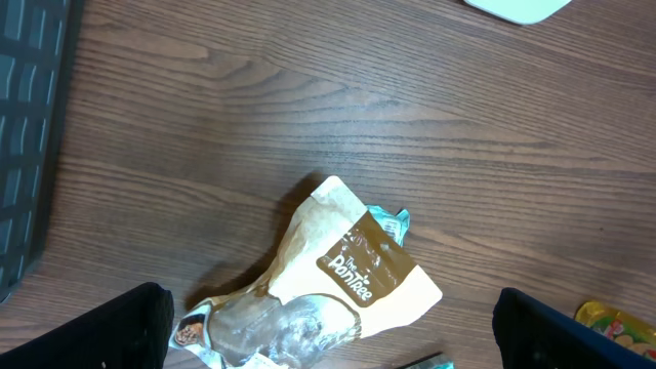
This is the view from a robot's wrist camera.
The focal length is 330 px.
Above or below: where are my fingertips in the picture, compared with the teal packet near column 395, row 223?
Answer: below
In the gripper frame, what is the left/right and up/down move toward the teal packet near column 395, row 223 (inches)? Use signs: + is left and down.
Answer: [-2.6, 4.2]
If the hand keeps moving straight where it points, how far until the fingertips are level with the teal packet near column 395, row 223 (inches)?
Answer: 8.3
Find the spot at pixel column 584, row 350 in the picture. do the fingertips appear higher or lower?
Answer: higher
